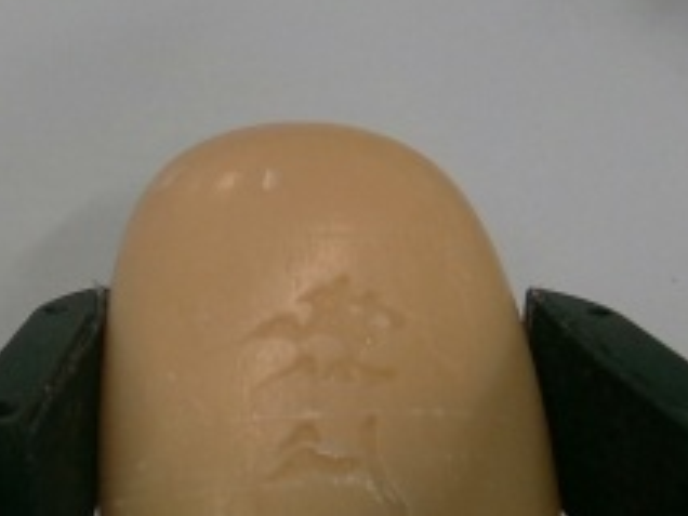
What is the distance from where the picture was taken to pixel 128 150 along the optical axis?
0.15 meters

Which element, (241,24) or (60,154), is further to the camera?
(241,24)

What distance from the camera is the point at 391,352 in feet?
0.27

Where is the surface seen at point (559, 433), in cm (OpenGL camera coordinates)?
(2.6, -2.2, -9.1)

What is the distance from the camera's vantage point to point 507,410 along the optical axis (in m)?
0.09

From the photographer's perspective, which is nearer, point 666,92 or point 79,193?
point 79,193

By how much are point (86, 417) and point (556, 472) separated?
0.06 m

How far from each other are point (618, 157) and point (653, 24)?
1.77 inches

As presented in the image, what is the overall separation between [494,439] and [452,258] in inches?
0.91

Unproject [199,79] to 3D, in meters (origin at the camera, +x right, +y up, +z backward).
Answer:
(-0.033, 0.041, -0.161)

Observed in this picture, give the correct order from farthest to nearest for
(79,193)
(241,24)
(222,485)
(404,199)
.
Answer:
(241,24), (79,193), (404,199), (222,485)

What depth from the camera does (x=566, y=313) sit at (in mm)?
95

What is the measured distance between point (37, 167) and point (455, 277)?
0.319 feet

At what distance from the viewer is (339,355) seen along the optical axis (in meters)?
0.08

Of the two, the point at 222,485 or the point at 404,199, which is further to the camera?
the point at 404,199

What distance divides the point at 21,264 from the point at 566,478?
104 millimetres

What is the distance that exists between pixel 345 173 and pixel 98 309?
0.123ft

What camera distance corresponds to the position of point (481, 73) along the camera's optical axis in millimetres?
175

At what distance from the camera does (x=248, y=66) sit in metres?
0.17

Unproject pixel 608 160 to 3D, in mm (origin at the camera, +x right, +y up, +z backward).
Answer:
(58, 22, -170)

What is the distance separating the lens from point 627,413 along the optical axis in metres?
0.08

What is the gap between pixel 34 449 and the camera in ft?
0.21

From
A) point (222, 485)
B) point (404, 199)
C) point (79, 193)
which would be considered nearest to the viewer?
point (222, 485)
